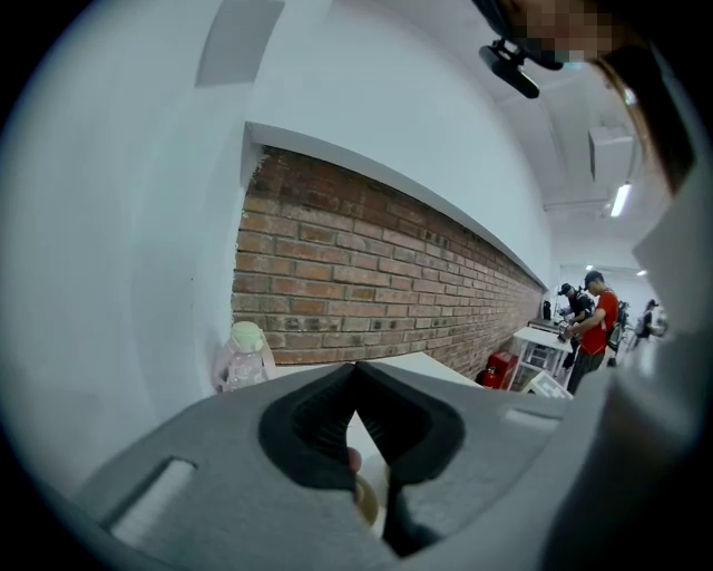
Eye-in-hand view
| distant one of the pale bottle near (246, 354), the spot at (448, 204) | the spot at (448, 204) |
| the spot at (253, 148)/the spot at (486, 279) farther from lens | the spot at (486, 279) |
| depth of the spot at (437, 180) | 51 cm |
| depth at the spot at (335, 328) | 57 cm |
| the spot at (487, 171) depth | 70 cm |
